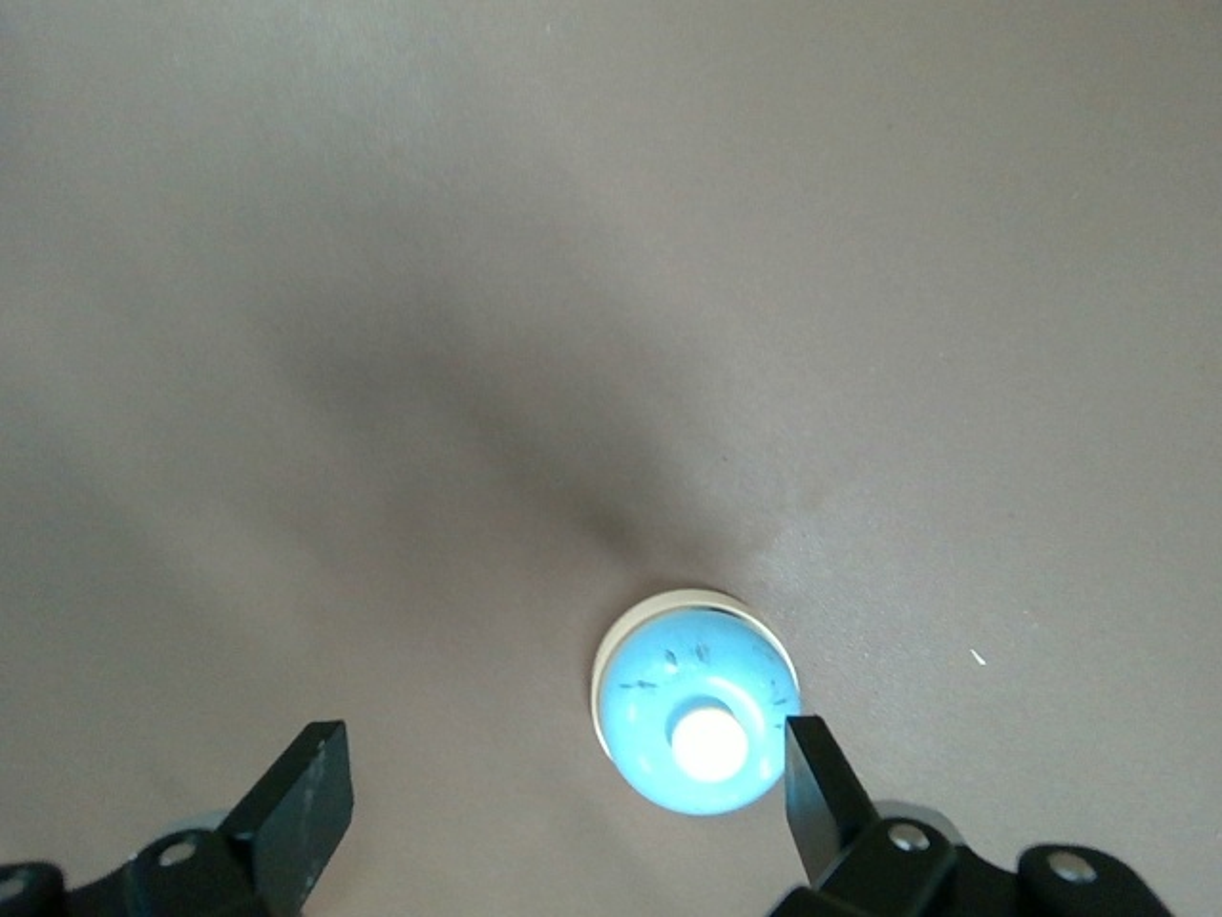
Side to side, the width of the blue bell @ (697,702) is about fifty-nine millimetres.
